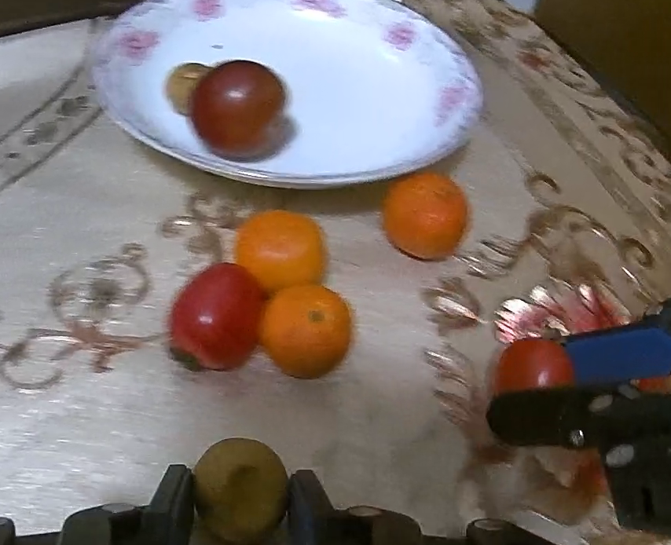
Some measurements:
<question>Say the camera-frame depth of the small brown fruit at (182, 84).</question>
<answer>roughly 24.9 cm</answer>
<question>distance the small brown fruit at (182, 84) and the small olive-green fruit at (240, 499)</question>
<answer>roughly 18.9 cm</answer>
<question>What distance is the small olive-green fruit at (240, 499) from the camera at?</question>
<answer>roughly 13.2 cm</answer>
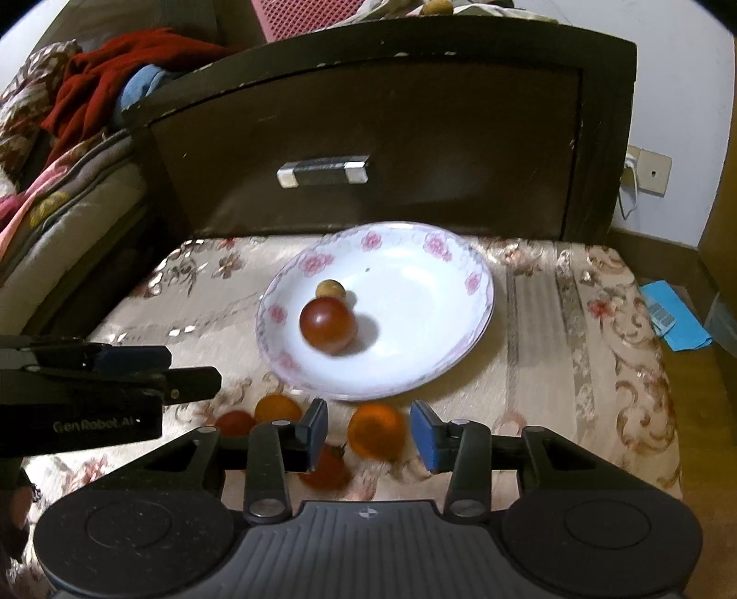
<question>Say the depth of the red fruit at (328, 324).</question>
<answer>roughly 23.6 cm</answer>
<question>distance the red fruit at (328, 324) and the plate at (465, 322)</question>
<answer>roughly 9.6 cm</answer>
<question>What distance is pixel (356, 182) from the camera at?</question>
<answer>roughly 30.6 cm</answer>
